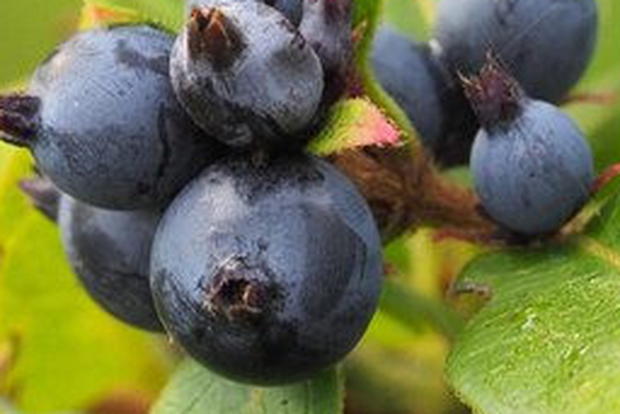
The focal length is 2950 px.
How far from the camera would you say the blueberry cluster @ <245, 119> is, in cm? 11.9 cm
